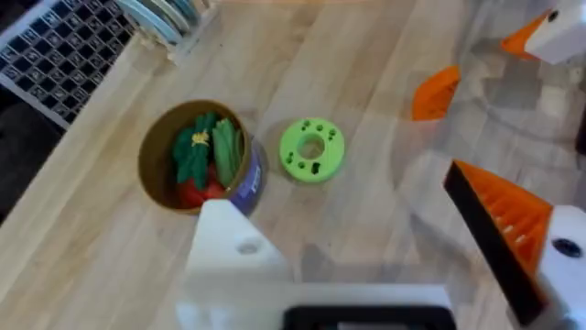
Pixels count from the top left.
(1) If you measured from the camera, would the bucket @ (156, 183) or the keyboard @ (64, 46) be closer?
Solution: bucket
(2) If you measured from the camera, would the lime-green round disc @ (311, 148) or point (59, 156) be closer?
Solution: lime-green round disc @ (311, 148)
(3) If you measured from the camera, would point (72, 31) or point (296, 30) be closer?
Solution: point (296, 30)
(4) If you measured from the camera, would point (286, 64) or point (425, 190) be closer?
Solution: point (425, 190)
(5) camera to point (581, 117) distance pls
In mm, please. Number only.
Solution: 421
